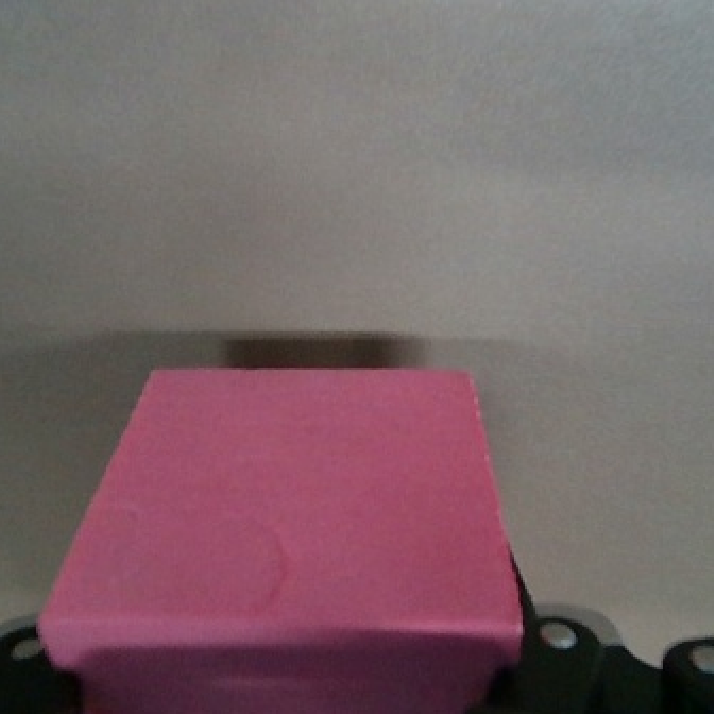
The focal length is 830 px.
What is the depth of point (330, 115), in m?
0.155
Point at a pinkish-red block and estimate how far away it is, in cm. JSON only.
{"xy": [287, 585], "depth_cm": 10.5}
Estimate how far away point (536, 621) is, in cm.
11.6
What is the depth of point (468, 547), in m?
0.111
